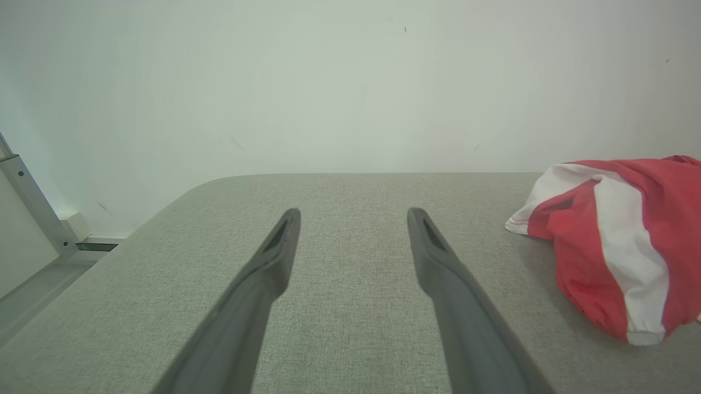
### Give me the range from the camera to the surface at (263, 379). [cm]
I'd say 18.3 cm.

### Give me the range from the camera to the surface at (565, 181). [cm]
The camera is 26.4 cm from the surface at (565, 181).

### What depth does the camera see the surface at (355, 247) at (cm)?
The surface at (355, 247) sits about 29.0 cm away.

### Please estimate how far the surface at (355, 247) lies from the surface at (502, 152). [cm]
About 52.2 cm, straight-line.

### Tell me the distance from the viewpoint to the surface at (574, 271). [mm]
Maybe 205 mm.

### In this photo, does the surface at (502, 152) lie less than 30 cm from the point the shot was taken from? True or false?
False.

